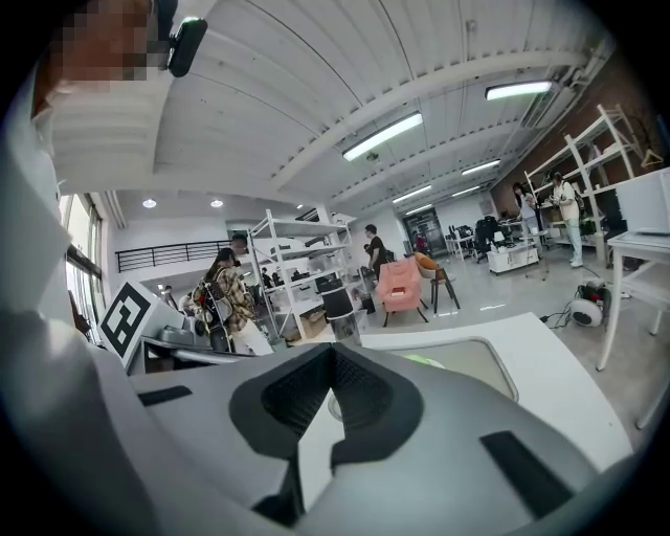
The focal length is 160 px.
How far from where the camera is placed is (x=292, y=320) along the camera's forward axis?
81.67 inches

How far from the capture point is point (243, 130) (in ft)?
4.612

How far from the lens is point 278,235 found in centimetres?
256.4

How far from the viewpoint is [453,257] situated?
15.348 ft

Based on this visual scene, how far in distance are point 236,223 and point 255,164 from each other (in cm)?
704.3

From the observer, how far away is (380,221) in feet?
17.061

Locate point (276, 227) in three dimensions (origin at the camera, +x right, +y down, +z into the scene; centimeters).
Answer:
(-83.9, -53.5, 221.0)

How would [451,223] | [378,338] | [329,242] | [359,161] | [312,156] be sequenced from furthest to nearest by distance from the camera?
[451,223]
[329,242]
[359,161]
[312,156]
[378,338]

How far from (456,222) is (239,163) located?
6.181 meters

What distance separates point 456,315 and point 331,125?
3.028m

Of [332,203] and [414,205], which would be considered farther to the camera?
[414,205]

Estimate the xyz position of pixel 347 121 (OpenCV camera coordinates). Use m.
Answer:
(0.166, -1.846, 1.639)

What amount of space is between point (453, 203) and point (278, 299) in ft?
19.364

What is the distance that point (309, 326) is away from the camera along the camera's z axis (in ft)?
6.924

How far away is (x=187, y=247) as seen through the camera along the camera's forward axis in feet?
17.692

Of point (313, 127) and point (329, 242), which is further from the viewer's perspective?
point (329, 242)

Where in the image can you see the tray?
(477, 361)

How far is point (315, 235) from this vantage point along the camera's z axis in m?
3.303
